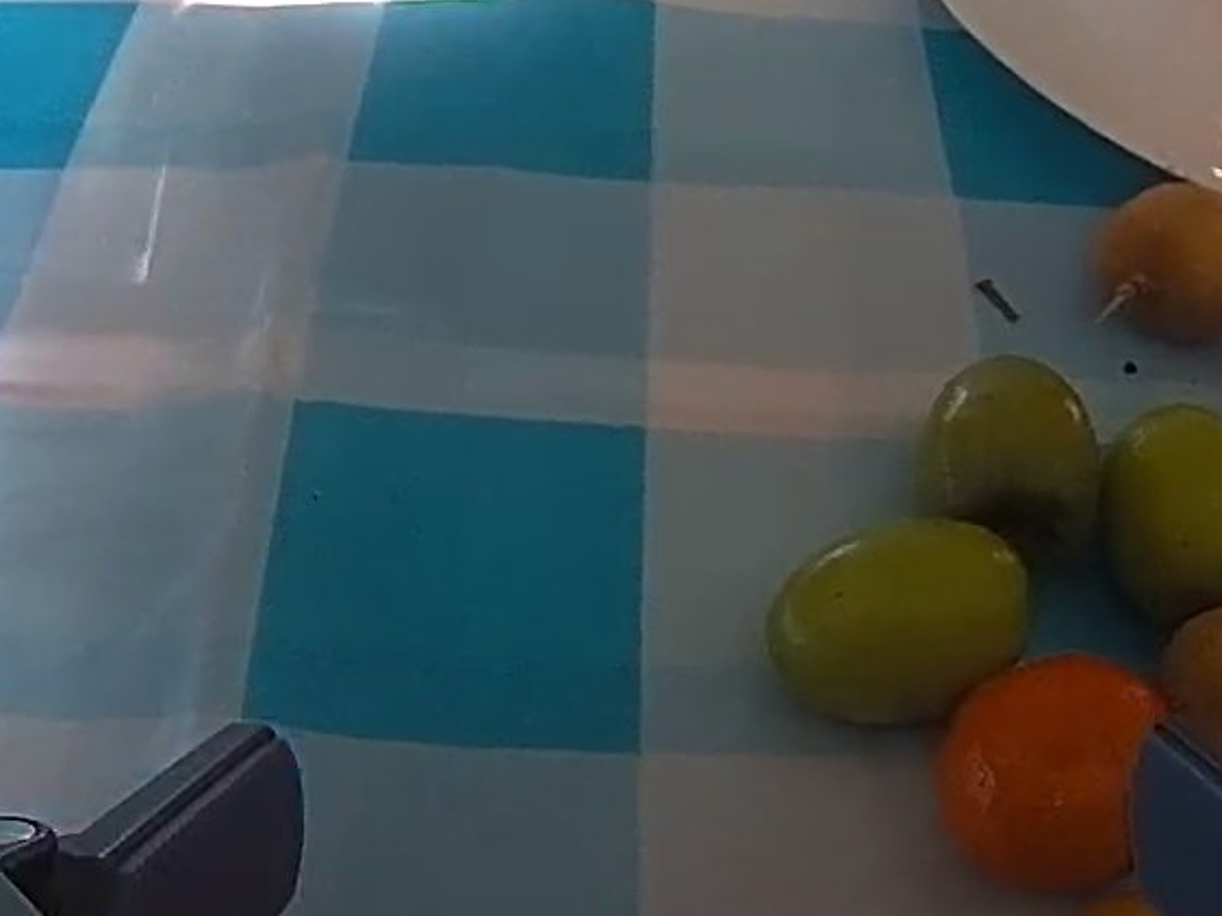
- Pushed sideways the short way to the frame's border, which border does the green fruit near (x=884, y=626) hit, right or left?
- right
- Starting from the centre of the picture, which direction leads away from the orange near (x=1040, y=754), right or left?
- left
- After a vertical flip (top swapped with bottom), which half of the image would the orange near (x=1040, y=754) be in, left or right?
- right
- If the camera swivels sideways, in which direction, right or left, is the green fruit near (x=884, y=626) lost before it is ever centred?
- left
